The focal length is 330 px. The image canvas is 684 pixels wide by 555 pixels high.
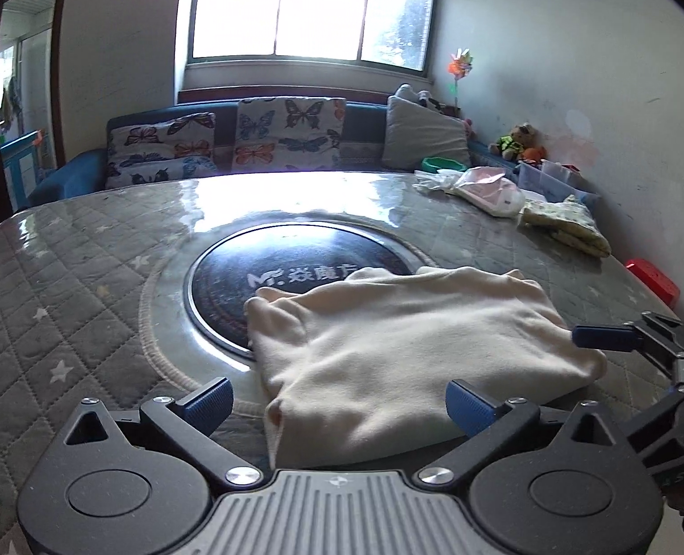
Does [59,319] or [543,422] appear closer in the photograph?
[543,422]

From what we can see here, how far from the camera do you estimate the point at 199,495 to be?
0.162ft

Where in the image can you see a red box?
(653, 281)

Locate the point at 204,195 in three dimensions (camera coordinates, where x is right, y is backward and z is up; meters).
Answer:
(-0.217, -0.485, 0.133)

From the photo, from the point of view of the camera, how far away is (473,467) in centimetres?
5.9

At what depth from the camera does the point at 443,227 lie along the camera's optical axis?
463 millimetres

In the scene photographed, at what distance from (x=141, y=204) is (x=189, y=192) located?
0.083 m

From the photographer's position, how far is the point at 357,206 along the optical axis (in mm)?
493

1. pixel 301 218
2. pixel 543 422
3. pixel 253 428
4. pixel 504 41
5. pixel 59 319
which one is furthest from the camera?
pixel 504 41

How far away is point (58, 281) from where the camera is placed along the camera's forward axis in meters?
0.271

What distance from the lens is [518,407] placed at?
0.269ft

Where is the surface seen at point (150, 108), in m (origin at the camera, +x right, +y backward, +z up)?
(-1.118, -1.527, 1.020)

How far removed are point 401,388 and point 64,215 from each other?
0.584 meters

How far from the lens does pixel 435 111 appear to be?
2.002 metres

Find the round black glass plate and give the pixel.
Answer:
[293, 272]

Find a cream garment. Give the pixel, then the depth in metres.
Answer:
[409, 344], 0.228 metres

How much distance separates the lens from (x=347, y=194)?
0.532m

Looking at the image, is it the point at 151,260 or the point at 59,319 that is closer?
the point at 59,319

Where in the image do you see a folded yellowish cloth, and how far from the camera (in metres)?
(566,223), 0.490 metres

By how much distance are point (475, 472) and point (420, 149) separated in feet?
6.800

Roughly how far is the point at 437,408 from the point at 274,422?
96 mm
